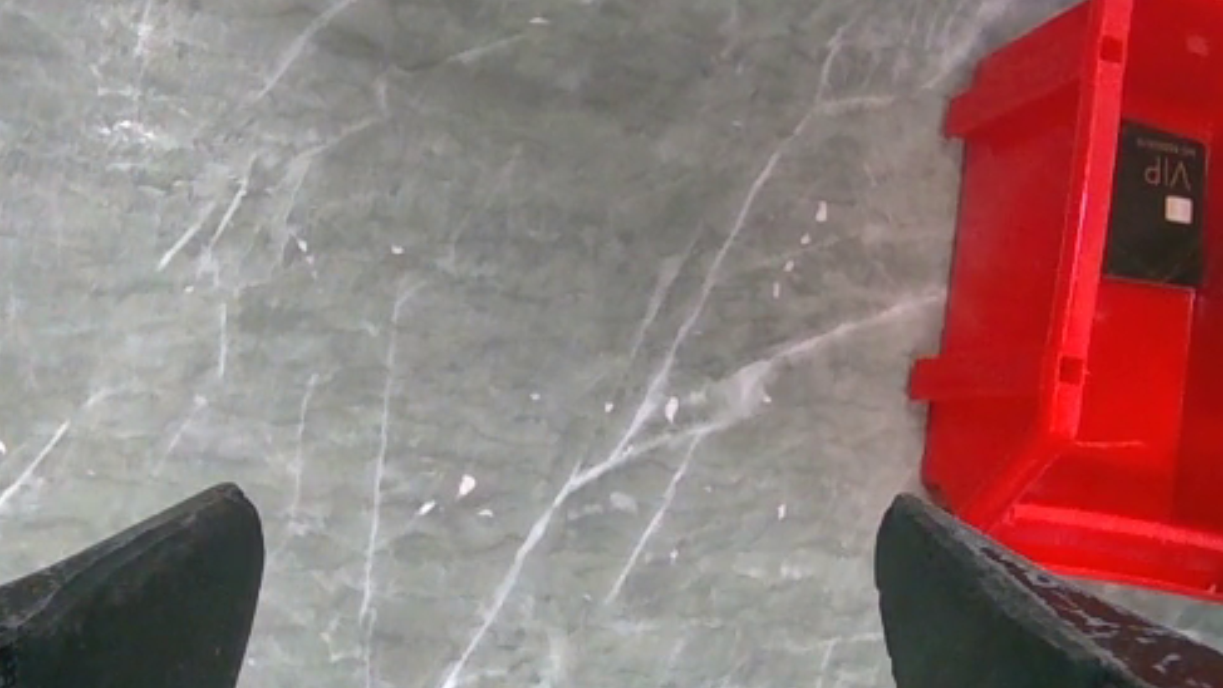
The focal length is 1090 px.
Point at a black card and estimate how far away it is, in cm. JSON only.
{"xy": [1161, 166], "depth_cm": 38.3}
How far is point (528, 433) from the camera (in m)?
0.326
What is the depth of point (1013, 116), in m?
0.336
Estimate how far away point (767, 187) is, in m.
0.351
